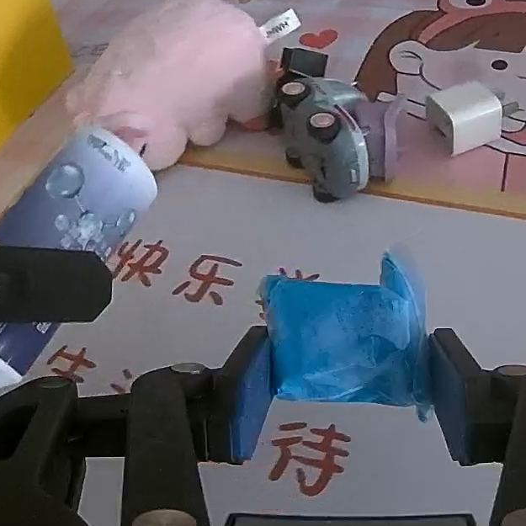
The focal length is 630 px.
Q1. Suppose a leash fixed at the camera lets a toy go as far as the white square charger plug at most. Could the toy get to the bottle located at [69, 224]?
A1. yes

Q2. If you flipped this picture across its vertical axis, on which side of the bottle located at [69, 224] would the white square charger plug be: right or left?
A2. left

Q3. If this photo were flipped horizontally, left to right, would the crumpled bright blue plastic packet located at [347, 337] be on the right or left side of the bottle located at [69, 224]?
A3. left

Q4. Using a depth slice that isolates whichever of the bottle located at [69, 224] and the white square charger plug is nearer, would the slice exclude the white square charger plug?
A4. yes

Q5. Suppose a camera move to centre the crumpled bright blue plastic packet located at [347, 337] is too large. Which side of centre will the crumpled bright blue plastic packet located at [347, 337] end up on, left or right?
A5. left

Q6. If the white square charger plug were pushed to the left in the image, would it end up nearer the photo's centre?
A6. yes

